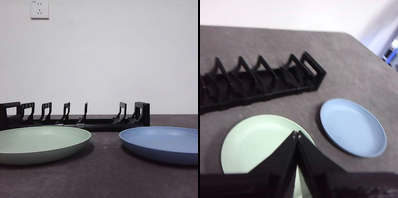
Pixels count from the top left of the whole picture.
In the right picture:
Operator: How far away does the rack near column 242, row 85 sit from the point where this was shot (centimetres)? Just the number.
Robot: 48.7
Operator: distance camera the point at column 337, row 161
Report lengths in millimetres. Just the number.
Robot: 449
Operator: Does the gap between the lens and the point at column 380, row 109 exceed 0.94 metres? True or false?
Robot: False.
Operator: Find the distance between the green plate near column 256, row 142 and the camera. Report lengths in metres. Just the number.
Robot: 0.410
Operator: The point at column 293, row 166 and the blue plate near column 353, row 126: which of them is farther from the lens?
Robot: blue plate near column 353, row 126
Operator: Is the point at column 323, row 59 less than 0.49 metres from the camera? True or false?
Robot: False.
